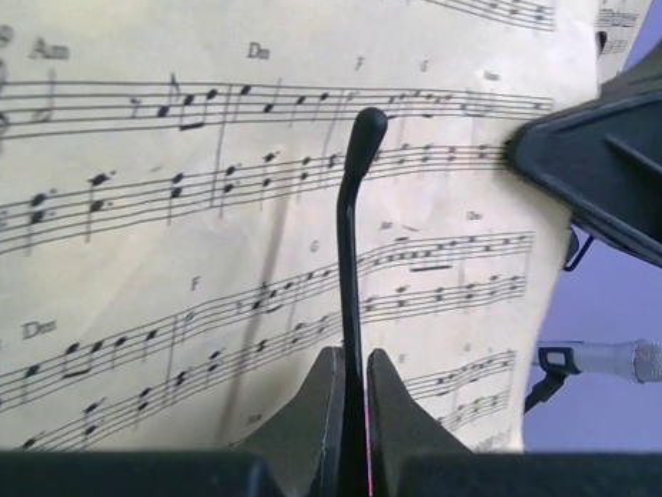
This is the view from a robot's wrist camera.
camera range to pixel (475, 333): 18.9 centimeters.
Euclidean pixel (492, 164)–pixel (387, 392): 9.5 centimeters.
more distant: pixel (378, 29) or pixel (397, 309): Pixel (397, 309).
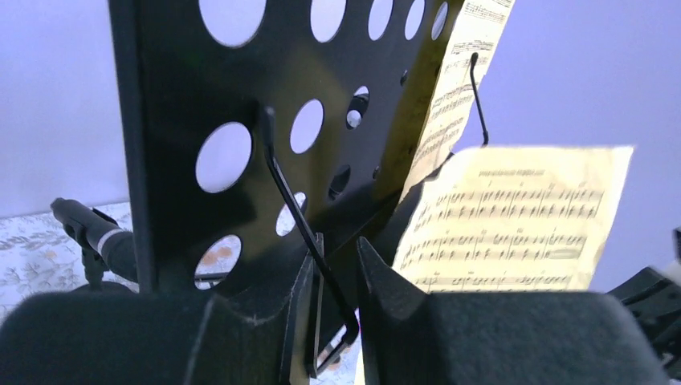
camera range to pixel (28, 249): 57.3 centimeters.
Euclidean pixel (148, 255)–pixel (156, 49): 5.4 centimeters.
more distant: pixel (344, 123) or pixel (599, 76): Pixel (599, 76).
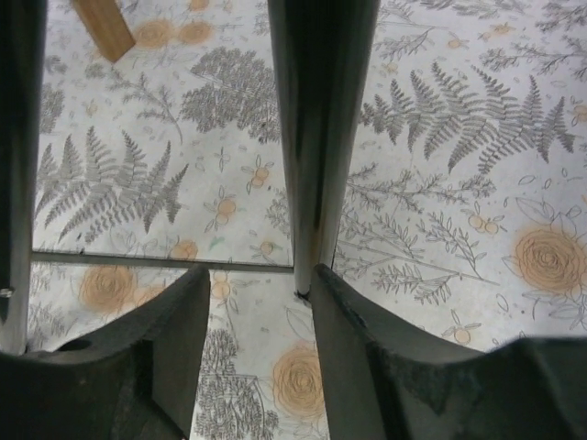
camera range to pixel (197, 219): 28.1 centimeters.
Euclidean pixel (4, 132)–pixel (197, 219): 21.3 centimeters.
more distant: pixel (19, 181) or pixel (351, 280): Pixel (351, 280).
